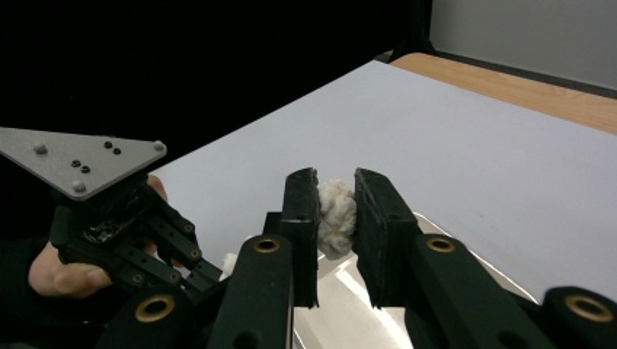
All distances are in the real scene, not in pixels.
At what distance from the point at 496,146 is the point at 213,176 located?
0.372 m

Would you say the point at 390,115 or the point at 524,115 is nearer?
the point at 524,115

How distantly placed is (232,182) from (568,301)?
416mm

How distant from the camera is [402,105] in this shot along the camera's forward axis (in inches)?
18.85

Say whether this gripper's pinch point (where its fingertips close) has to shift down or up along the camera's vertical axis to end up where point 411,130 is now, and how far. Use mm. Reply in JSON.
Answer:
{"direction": "up", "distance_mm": 69}

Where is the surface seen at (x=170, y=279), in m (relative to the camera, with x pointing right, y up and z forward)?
(-0.093, -0.072, 0.215)

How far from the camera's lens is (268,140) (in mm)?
502

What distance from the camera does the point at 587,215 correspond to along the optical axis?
0.883 ft

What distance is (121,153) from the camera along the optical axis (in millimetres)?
185

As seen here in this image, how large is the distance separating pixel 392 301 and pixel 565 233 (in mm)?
268

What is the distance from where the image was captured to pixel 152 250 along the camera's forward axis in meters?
0.235

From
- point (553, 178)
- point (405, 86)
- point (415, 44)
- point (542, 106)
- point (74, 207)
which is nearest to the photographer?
point (74, 207)

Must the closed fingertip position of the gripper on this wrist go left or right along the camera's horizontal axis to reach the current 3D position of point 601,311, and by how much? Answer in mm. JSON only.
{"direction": "right", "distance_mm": 41}

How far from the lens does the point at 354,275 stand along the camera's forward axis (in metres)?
0.284

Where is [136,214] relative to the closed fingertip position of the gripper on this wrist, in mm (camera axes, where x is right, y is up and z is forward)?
(-125, -18, 101)

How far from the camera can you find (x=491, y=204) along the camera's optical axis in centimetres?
30.3

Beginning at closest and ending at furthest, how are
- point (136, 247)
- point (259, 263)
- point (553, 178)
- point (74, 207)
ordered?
1. point (259, 263)
2. point (74, 207)
3. point (136, 247)
4. point (553, 178)

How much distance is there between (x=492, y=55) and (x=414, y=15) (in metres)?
0.613

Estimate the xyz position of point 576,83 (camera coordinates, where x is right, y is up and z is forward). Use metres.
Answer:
(1.072, 0.365, 1.245)

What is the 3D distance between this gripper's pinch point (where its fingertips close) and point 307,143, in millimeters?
359

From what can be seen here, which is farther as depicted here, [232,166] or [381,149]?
[232,166]

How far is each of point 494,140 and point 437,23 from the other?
1405mm

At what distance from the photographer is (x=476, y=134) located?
0.385m

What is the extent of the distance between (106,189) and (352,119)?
36.1 cm

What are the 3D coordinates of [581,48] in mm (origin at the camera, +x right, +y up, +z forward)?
(1031, 477, 1179)

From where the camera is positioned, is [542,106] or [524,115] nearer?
[524,115]

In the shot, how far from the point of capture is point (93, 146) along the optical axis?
18.2 cm
